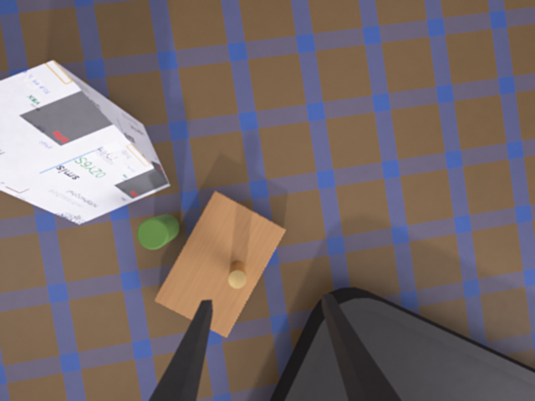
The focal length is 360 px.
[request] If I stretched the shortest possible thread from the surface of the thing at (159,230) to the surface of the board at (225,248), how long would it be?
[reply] 9 millimetres
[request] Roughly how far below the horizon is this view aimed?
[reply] 85 deg
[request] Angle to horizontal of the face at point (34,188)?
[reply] 69 deg
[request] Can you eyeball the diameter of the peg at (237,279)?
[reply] 11 millimetres
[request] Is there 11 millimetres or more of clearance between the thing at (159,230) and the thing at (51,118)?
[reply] yes
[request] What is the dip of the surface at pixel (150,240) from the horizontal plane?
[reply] 0 deg
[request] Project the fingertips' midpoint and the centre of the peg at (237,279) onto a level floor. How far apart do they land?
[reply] 18 millimetres
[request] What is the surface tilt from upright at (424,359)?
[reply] 90 deg
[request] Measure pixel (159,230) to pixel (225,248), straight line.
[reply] 49 millimetres
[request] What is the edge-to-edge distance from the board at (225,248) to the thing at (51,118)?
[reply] 29 millimetres
